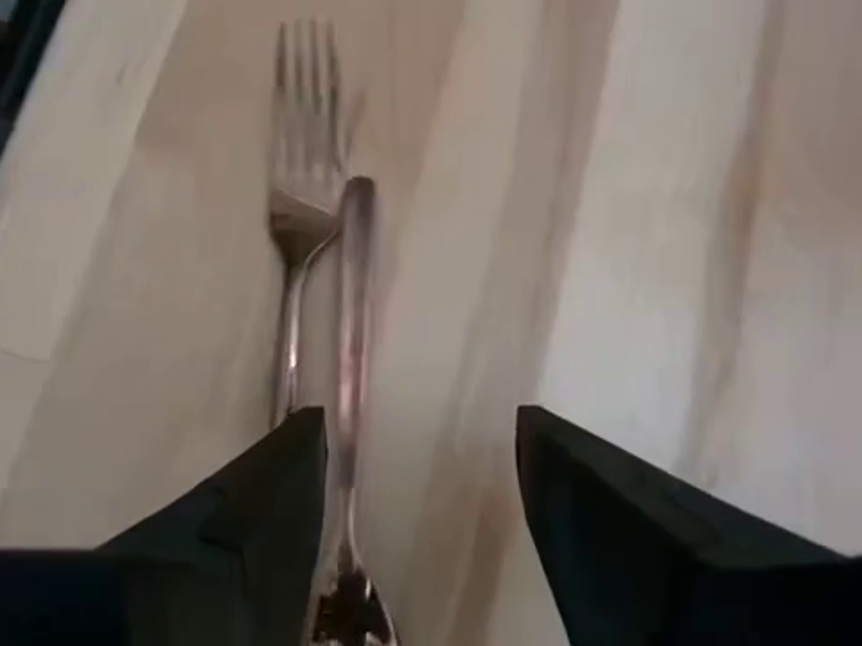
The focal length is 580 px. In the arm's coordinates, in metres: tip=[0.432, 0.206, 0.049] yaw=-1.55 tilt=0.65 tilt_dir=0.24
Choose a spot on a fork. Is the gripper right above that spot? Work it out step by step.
Fork: at (300, 198)
Where the gripper would land: (436, 444)
Error right in the picture ≈ -0.038 m
Error up in the picture ≈ 0.073 m
Picture right, in the arm's axes = (cos(yaw), sin(yaw)) = (cos(-1.55), sin(-1.55)) = (0.021, -1.000)
Picture up, in the arm's axes = (-sin(yaw), cos(yaw)) = (1.000, 0.021)
Move = error right · picture right + error up · picture up = -0.038 · (0.021, -1.000) + 0.073 · (1.000, 0.021) = (0.072, 0.040) m
New position = tip + move = (0.432, 0.206) + (0.072, 0.040) = (0.504, 0.246) m
Length of the move = √(0.072² + 0.040²) = 0.082 m
Lined up (within 0.02 m)? 0.082 ≥ 0.02, so no
